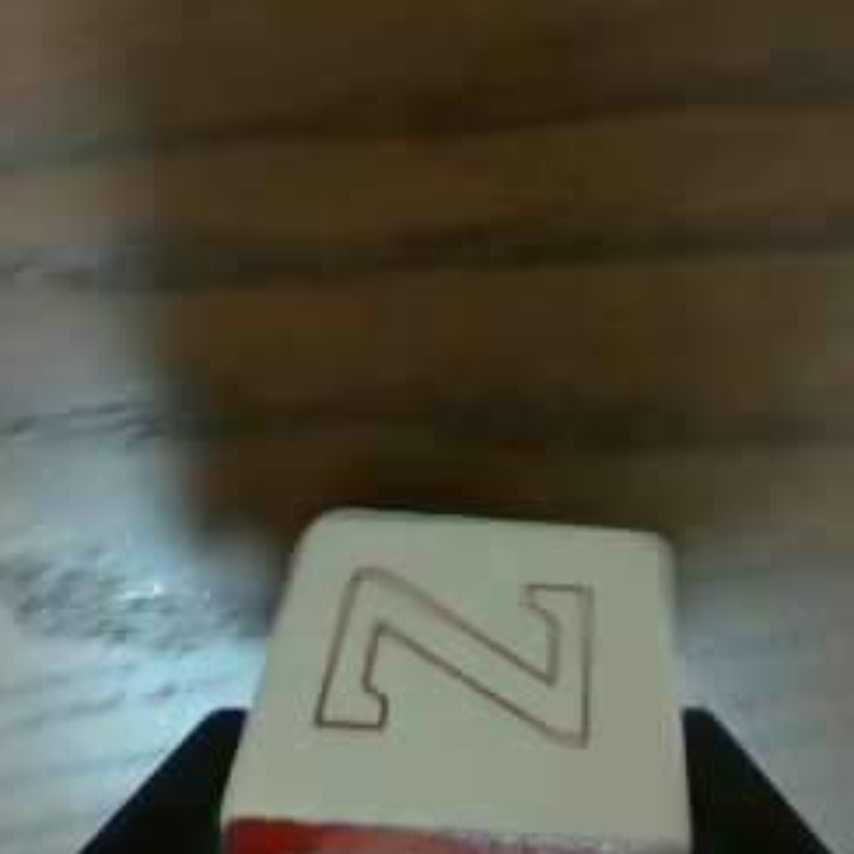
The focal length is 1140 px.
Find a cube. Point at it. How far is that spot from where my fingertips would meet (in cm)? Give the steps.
Where the fingertips would meet: pixel (431, 774), depth ≈ 9.5 cm
Cube: pixel (453, 796), depth ≈ 7.2 cm
Forward = object depth - fingertip depth = 7.2 - 9.5 = -2.3 cm
Right of the fingertips ≈ 0.2 cm
Down from the fingertips ≈ -0.7 cm
Distance = √(forward² + right² + down²) = √((-2.3)² + 0.2² + (-0.7)²) = 2.4 cm
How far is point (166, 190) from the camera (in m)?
0.095
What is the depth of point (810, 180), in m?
0.095
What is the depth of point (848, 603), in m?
0.108
